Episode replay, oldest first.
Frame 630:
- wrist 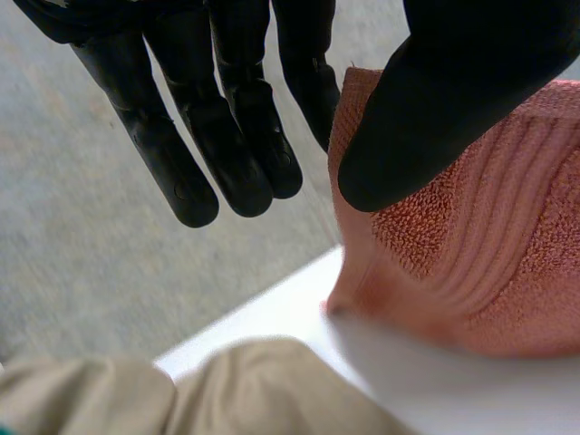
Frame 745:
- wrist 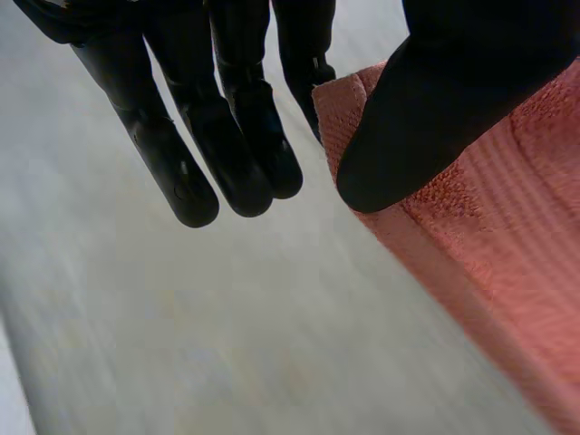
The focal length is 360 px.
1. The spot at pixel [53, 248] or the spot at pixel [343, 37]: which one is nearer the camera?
The spot at pixel [53, 248].
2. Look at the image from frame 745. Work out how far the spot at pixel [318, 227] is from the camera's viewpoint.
0.555 metres.
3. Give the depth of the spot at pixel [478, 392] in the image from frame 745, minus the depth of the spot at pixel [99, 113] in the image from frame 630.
-0.099 metres.
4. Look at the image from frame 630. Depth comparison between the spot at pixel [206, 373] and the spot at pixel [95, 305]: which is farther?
The spot at pixel [95, 305].
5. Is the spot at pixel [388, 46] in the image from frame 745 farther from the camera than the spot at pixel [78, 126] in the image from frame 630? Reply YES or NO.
YES.
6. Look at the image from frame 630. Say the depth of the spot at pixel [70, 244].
0.568 metres.
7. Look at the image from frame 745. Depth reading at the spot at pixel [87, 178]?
0.591 metres.
